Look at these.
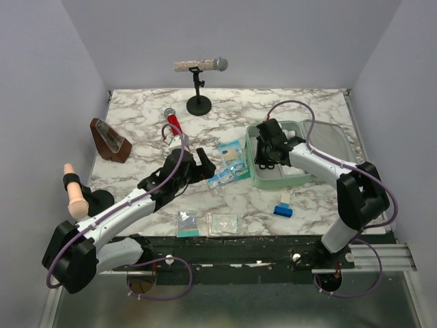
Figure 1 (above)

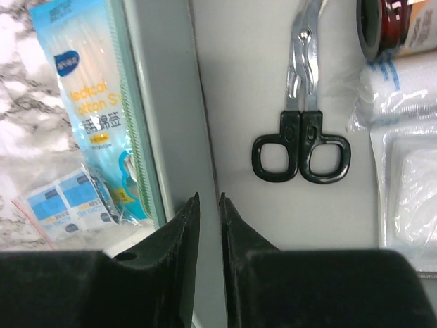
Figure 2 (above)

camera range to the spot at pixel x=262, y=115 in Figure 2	18.6cm
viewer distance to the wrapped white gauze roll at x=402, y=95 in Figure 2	13.4cm
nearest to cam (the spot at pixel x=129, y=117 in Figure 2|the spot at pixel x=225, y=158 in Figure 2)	the spot at pixel x=129, y=117 in Figure 2
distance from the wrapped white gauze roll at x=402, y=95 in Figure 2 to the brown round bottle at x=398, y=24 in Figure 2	3.4cm
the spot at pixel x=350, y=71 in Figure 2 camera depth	16.2cm
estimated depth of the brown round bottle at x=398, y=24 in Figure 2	11.7cm
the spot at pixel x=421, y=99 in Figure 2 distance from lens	13.4cm
